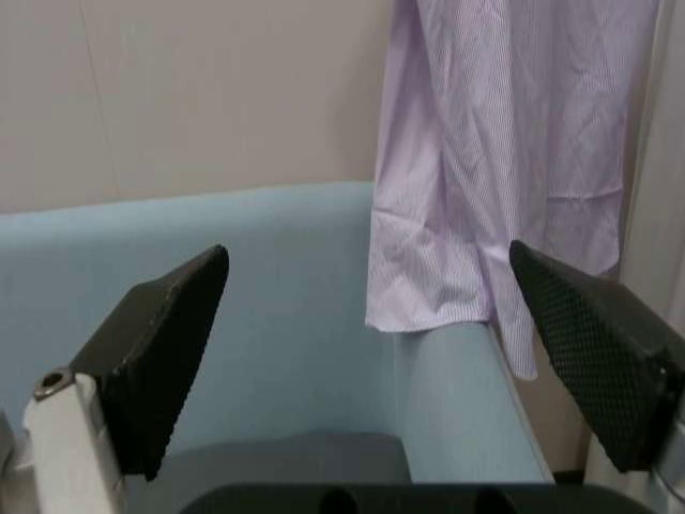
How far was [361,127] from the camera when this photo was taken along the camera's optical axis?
70.2 cm

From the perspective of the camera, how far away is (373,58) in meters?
0.673

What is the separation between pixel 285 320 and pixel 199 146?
1.032ft

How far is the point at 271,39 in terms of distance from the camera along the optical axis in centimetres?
65.9

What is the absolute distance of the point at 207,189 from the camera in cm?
71.7

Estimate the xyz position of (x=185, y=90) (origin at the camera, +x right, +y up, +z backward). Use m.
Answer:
(-0.299, 0.246, -0.671)

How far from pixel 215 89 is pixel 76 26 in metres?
0.258

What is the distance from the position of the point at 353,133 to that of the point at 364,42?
5.08 inches

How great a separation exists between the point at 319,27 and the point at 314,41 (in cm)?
2.1

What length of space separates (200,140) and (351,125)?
0.304m

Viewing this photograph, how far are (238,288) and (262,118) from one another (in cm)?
25.7

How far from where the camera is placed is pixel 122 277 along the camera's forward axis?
657mm

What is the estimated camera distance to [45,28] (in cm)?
62.9

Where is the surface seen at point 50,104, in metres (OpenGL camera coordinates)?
(-0.552, 0.222, -0.656)

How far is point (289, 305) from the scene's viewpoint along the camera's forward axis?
674 mm

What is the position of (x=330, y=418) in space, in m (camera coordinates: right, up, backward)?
(-0.020, -0.248, -0.722)

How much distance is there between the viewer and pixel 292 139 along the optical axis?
70.3 cm

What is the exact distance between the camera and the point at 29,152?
0.669 meters
